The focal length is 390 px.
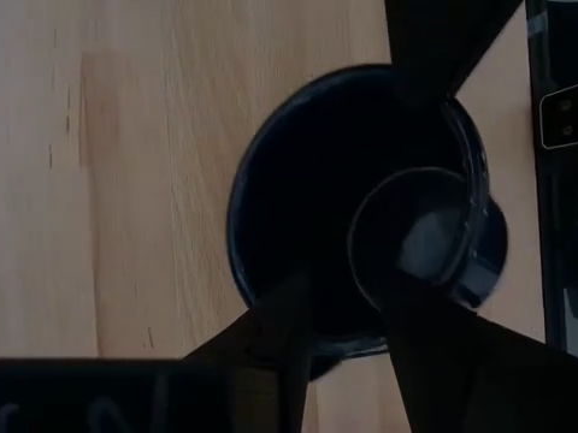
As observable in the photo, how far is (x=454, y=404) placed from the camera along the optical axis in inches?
2.46

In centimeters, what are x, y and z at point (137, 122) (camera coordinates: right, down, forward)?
(-9.7, -6.1, 25.8)

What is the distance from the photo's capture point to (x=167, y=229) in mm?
259

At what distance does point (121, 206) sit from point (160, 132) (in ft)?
0.176

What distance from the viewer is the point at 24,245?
0.244 metres

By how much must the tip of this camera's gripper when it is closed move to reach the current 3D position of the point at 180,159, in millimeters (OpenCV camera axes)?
(-77, -51, 111)

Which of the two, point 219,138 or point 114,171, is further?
point 114,171

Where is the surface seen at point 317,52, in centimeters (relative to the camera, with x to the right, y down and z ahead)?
(1.7, -9.9, 23.4)

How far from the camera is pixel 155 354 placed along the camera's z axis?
256 mm

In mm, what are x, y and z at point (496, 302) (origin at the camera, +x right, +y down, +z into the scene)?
(166, 69, 299)

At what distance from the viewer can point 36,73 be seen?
24.9cm

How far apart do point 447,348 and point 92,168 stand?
0.246m

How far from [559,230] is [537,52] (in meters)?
0.151

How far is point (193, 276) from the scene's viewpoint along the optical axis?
21.8 cm

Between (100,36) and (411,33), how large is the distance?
8.63 inches

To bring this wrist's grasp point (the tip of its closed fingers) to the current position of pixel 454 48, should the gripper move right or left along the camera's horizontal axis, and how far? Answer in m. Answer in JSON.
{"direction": "right", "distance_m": 0.028}

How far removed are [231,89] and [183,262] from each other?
101 millimetres

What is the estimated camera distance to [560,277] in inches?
12.20

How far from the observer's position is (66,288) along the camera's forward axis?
0.248 m

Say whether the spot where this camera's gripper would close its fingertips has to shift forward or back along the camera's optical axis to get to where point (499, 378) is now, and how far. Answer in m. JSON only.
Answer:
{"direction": "back", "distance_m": 0.058}

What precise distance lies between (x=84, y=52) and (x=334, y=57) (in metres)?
0.157

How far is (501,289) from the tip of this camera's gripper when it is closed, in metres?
0.248

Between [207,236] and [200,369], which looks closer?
[200,369]

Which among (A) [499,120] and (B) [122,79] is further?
(A) [499,120]

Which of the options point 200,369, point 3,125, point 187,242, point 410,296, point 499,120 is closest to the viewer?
point 200,369

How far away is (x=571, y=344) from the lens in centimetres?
31.0

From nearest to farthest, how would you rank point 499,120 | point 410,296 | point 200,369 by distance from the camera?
1. point 200,369
2. point 410,296
3. point 499,120
